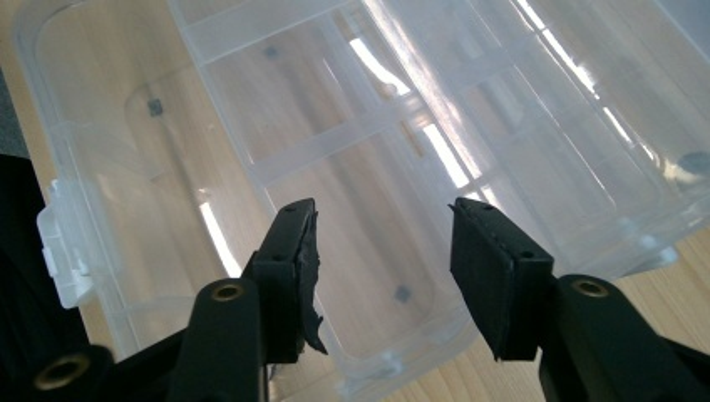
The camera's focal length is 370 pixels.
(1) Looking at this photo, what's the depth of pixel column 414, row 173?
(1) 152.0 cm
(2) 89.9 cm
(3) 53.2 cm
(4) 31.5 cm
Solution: (4) 31.5 cm
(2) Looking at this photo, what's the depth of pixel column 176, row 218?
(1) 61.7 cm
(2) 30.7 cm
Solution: (2) 30.7 cm
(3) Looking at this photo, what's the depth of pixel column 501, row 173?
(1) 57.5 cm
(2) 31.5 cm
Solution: (2) 31.5 cm
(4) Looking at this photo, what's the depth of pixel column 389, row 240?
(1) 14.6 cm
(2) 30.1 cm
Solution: (2) 30.1 cm
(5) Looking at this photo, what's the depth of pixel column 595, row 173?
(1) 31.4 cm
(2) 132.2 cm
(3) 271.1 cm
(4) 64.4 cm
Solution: (1) 31.4 cm
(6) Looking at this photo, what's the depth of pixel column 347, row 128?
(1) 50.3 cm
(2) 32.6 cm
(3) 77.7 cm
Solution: (2) 32.6 cm
